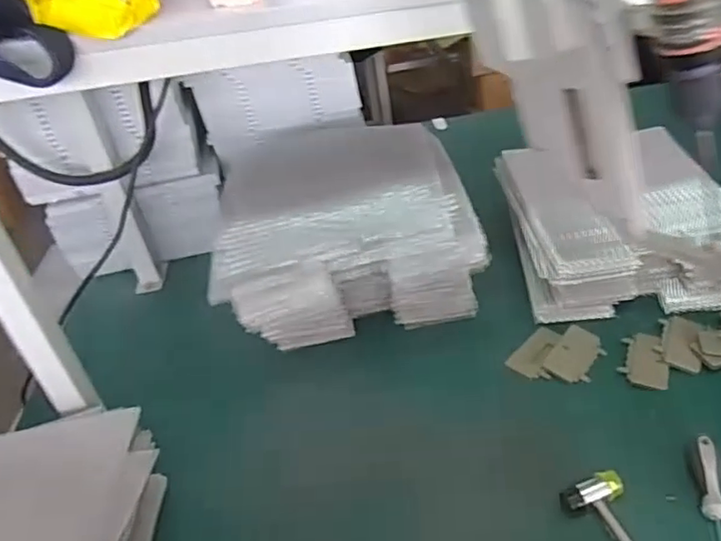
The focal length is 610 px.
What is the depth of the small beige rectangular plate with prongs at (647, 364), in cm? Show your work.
Opposite edges: (644, 333), (644, 388)
Physical size ≈ 6.7 cm
Apparent size = 388 − 333 = 55 px
Distance = focal length × physical size / apparent size = 610 × 6.7 / 55 = 74.3 cm
